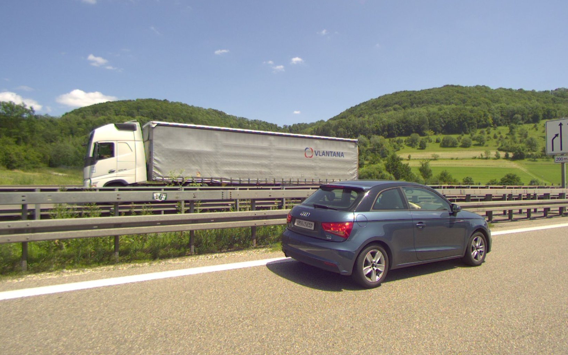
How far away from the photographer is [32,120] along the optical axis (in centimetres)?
5823

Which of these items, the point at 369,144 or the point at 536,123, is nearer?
the point at 536,123

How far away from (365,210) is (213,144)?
48.7 ft

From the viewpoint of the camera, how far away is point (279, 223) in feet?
14.5

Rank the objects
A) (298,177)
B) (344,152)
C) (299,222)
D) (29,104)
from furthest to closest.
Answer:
1. (29,104)
2. (344,152)
3. (298,177)
4. (299,222)

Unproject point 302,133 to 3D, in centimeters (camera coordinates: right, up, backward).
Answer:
(115, 267, -2147)

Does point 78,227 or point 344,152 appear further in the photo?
point 344,152

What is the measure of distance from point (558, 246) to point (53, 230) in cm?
954

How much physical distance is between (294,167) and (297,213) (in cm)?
1700

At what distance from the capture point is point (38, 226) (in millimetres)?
5272

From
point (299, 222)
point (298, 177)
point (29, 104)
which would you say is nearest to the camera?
point (299, 222)

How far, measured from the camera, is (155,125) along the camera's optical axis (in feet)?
56.4

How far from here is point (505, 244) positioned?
297 inches

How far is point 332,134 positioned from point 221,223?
55.3 feet

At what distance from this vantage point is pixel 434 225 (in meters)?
5.30

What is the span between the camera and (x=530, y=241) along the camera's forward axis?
7974 mm

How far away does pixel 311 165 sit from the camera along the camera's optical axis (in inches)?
866

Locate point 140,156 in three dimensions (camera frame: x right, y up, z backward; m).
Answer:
(-7.08, 0.98, -16.84)

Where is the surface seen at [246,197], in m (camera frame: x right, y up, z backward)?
(-0.82, -0.42, -7.46)

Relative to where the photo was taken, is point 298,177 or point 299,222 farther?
point 298,177

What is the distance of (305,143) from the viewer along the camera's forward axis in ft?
71.2

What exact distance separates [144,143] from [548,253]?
53.1 feet

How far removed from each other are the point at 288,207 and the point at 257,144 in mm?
15593
